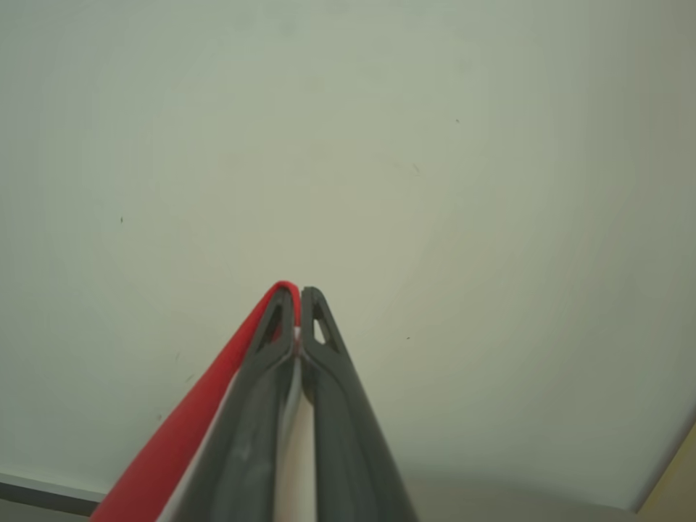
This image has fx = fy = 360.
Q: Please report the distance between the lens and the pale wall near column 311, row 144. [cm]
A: 58.0 cm.
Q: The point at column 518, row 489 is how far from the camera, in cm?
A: 76.9 cm.
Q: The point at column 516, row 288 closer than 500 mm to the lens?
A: Nope.
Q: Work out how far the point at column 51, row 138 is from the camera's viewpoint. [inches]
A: 19.6 in.
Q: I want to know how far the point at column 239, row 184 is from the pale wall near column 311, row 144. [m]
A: 0.133 m.
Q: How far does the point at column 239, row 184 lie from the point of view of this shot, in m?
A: 0.572 m.
